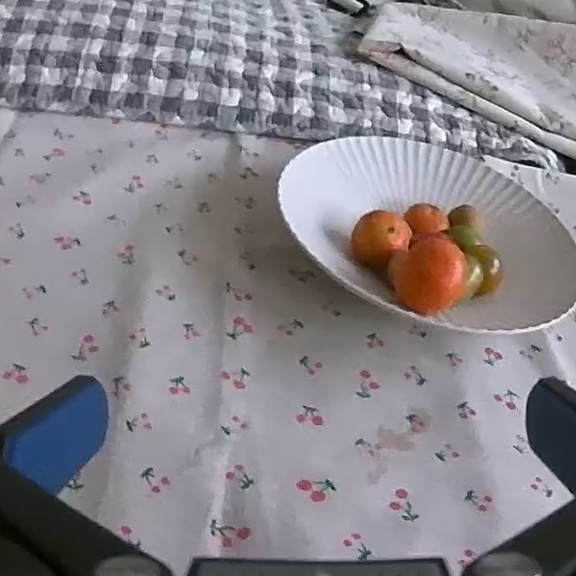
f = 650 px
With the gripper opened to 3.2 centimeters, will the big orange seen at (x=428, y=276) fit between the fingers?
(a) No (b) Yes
(a)
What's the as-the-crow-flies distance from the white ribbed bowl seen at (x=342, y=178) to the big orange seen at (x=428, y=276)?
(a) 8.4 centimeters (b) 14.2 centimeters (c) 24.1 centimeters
(b)
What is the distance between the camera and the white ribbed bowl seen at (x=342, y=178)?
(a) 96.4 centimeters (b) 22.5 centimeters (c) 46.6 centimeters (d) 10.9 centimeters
(c)
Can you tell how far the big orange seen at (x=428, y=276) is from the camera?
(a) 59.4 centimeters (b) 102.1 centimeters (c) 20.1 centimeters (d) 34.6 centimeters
(d)
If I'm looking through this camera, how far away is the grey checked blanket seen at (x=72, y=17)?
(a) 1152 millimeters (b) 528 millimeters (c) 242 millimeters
(b)
